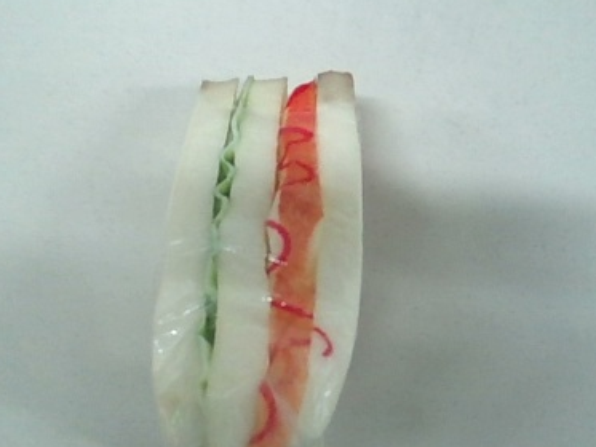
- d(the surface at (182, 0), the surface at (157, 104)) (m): 0.037
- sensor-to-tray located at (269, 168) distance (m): No tray visible.
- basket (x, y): Not found.
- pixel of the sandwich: (261, 313)
